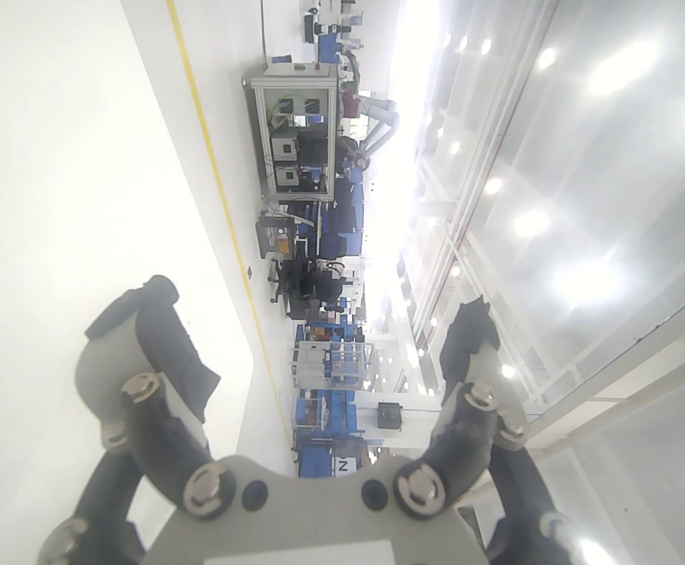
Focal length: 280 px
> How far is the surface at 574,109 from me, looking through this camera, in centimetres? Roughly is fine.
416
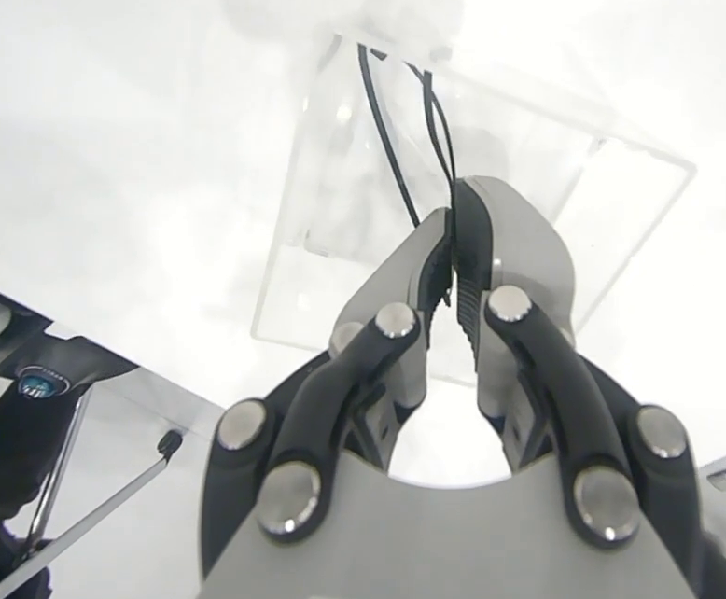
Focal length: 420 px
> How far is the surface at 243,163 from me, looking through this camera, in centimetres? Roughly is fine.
15
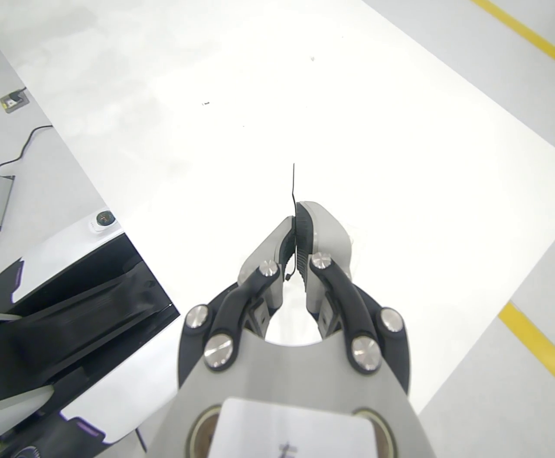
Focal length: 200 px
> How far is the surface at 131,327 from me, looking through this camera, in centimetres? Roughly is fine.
56
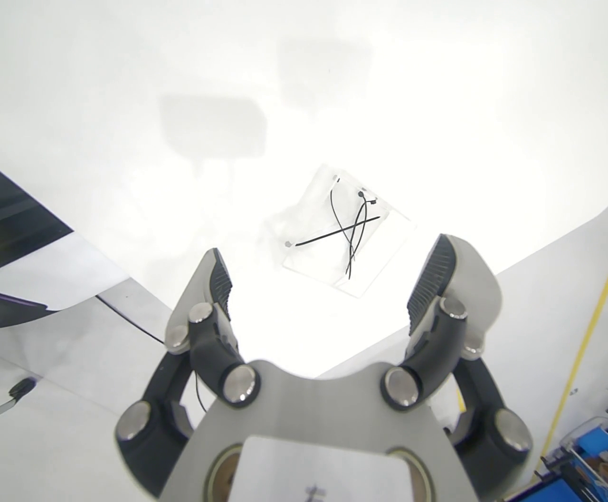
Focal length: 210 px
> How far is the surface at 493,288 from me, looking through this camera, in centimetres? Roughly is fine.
8
